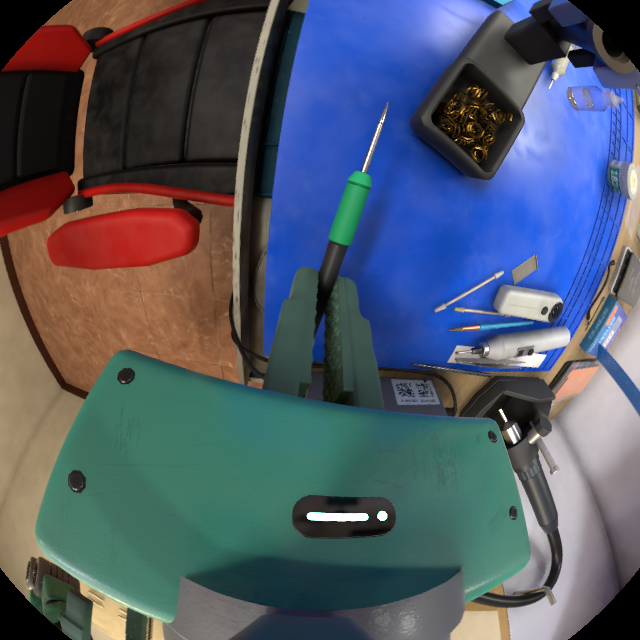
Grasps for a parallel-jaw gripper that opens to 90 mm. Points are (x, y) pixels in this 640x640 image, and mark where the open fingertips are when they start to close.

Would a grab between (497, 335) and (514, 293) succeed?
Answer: No

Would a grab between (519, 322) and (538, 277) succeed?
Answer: Yes

